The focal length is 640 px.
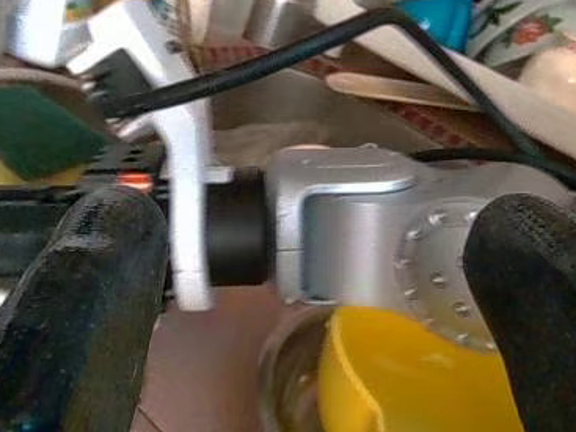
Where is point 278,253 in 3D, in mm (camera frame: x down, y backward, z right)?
(13, -223, -3)

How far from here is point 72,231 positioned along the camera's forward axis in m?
0.083

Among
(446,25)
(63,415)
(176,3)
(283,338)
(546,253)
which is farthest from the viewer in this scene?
(446,25)

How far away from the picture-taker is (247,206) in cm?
22.2

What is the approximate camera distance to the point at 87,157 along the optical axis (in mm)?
349

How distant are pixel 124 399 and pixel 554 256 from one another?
0.058m

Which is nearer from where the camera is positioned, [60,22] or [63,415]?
[63,415]

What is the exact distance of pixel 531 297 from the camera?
0.279ft

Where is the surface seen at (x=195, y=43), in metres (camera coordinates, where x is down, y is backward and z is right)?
(-0.179, -0.640, -0.096)

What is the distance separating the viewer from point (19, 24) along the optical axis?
0.459 m

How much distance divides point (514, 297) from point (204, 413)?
19.2 cm

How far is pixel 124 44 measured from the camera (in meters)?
0.206

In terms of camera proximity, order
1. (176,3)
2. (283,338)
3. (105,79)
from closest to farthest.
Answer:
1. (105,79)
2. (283,338)
3. (176,3)

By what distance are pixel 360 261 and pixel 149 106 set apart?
0.286ft

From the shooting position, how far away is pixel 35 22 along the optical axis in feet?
1.508

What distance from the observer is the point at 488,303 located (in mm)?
100

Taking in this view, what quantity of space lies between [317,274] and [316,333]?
2.75 inches

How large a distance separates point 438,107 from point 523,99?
4.38 inches

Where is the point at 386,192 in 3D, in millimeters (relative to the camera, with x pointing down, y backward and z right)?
(-8, -214, 33)

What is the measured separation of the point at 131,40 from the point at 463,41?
0.640m

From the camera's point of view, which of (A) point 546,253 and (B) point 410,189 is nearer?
(A) point 546,253

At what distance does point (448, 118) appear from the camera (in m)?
0.714

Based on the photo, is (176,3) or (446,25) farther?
(446,25)
